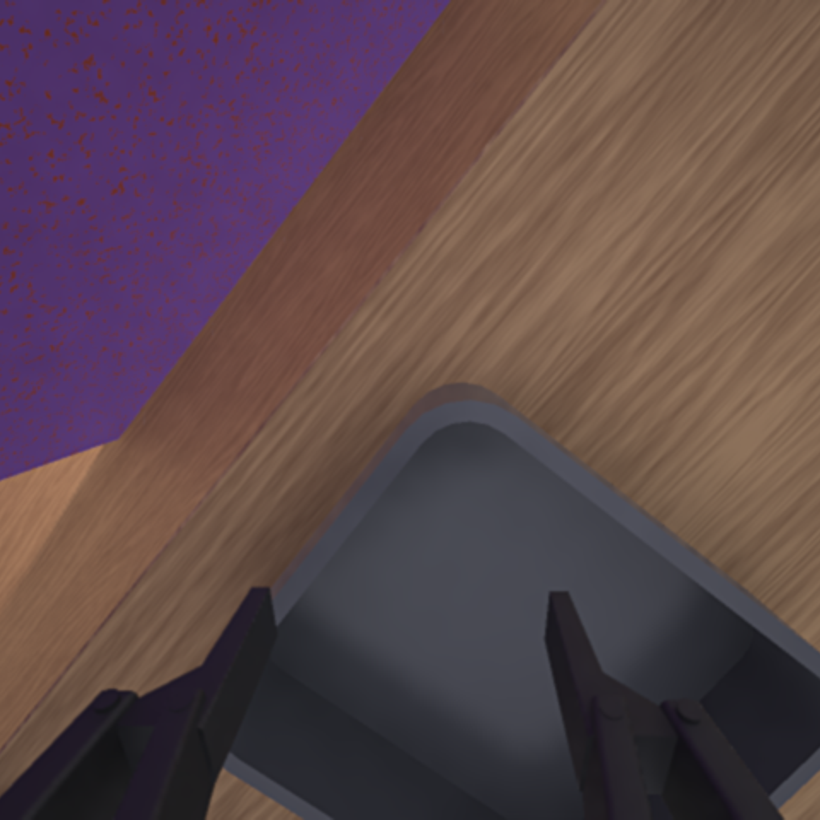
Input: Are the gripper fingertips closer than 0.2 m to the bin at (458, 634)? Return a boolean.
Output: True
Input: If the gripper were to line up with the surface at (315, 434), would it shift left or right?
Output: Left
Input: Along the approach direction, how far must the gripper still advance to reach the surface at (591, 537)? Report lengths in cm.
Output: 10.0 cm
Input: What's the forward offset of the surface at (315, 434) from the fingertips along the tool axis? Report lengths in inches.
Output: 4.4 in
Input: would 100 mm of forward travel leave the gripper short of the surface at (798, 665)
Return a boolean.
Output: False
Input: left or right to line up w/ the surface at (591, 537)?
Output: Right
